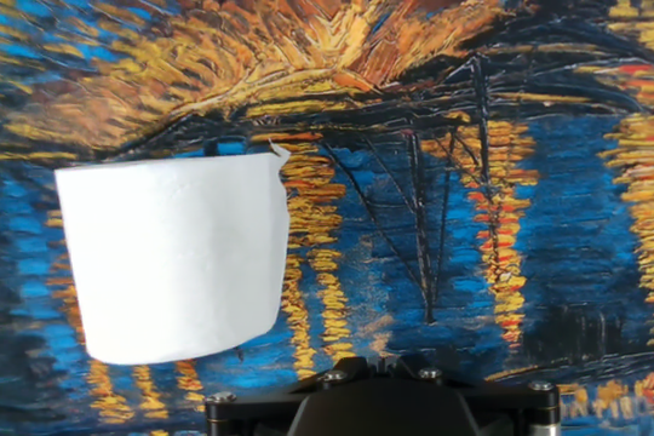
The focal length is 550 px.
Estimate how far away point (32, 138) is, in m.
0.38
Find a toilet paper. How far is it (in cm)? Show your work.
Position in the image: (178, 222)
Endpoints: (171, 159), (191, 357)
Size in the image = √((191 - 171)² + (357 - 159)²) = 199 px
True size ≈ 10.8 cm
Distance = focal length · true size / size in the image = 550 · 10.8 / 199 = 29.8 cm
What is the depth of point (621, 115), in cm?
38.7
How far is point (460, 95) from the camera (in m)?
0.38
